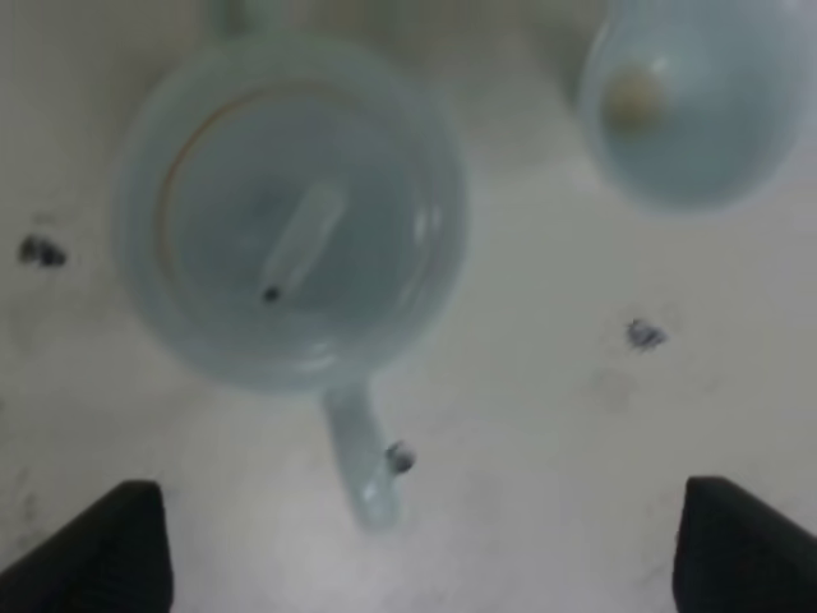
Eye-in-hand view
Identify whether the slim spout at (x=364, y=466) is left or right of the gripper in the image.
It's left for the slim spout at (x=364, y=466).

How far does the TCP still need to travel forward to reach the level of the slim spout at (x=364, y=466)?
Around 0.029 metres forward.

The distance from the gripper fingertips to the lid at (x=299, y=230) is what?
Roughly 0.050 metres.

